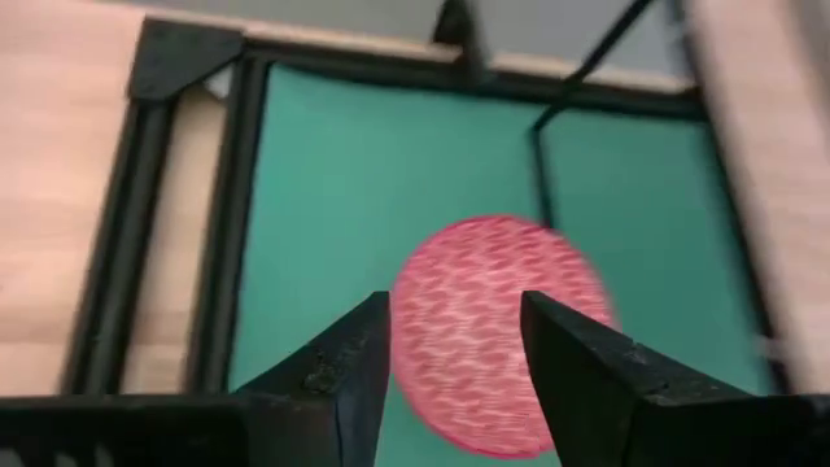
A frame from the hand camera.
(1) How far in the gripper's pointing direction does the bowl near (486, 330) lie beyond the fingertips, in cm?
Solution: Roughly 9.5cm
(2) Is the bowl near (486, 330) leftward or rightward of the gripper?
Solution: Right
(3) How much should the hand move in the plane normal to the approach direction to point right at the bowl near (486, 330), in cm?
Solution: 2.5cm to the right and 6.6cm down
